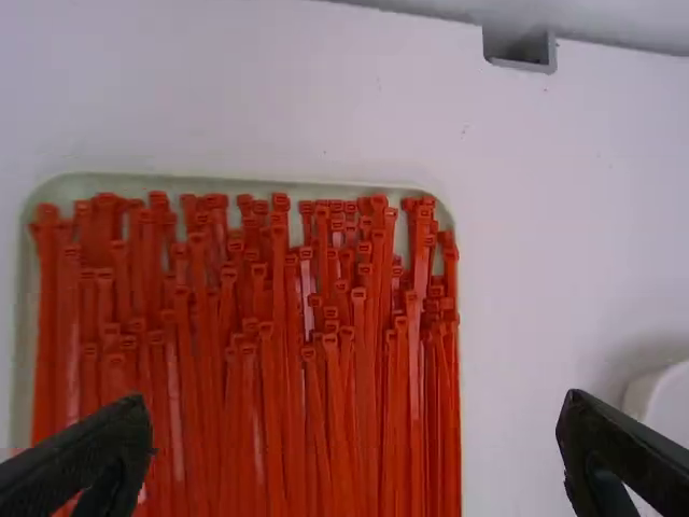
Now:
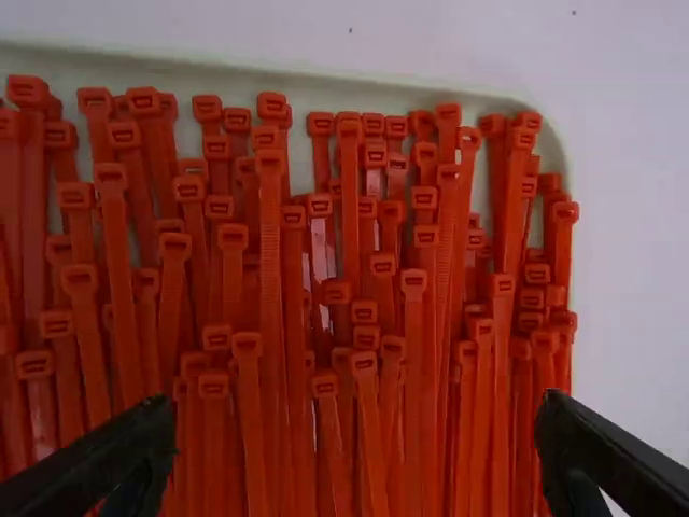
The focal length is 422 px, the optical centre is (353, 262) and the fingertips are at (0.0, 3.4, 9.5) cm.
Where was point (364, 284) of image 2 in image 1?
[330, 296]
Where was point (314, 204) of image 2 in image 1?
[303, 252]
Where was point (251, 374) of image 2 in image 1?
[268, 345]
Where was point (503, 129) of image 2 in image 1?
[413, 207]
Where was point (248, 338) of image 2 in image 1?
[267, 325]
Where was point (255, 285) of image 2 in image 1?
[270, 297]
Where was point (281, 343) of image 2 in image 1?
[284, 329]
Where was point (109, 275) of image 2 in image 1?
[194, 290]
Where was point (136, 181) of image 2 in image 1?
[209, 241]
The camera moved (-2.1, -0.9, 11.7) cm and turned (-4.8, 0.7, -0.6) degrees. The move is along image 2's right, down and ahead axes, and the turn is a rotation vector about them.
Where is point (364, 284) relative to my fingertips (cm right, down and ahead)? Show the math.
Match in image 1: (330, 296)
Lens distortion: small
With the camera's turn undone = (330, 296) rotated by (4.8, -0.7, 0.6) degrees = (325, 260)
Shift in x = 325 − 364 = -39 px
Pixels from centre = 325 − 353 = -28 px
Depth = (focal length × move right − pixels from centre × move ahead) ÷ shift = (422 × (-2.1) − (-28) × 11.7) ÷ (-39) = (-886.2 − (-327.6)) ÷ (-39) = -558.6 ÷ (-39) = 14.3 cm
Right of the camera = (x − centre x) × depth ÷ focal length = (364 − 353) × 14.3 ÷ 422 = 0.4 cm
Down from the camera = (y − centre y) × depth ÷ focal length = (284 − 262) × 14.3 ÷ 422 = 0.7 cm
From the fingertips = (right, down, depth) − fingertips = (0.4, 0.7, 14.3) − (0.0, 3.4, 9.5) = (0.4, -2.7, 4.8) cm
Is that point where the fingertips would close? no
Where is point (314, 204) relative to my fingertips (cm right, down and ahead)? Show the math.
Match in image 1: (303, 252)
Lens distortion: small
With the camera's turn undone = (303, 252) rotated by (4.8, -0.7, 0.6) degrees = (298, 216)
Shift in x = 298 − 314 = -16 px
Pixels from centre = 298 − 353 = -55 px
Depth = (focal length × move right − pixels from centre × move ahead) ÷ shift = (422 × (-2.1) − (-55) × 11.7) ÷ (-16) = (-886.2 − (-643.5)) ÷ (-16) = -242.7 ÷ (-16) = 15.2 cm
Right of the camera = (x − centre x) × depth ÷ focal length = (314 − 353) × 15.2 ÷ 422 = -1.4 cm
Down from the camera = (y − centre y) × depth ÷ focal length = (204 − 262) × 15.2 ÷ 422 = -2.1 cm
From the fingertips = (right, down, depth) − fingertips = (-1.4, -2.1, 15.2) − (0.0, 3.4, 9.5) = (-1.4, -5.5, 5.7) cm
Is that point where the fingertips would close? no
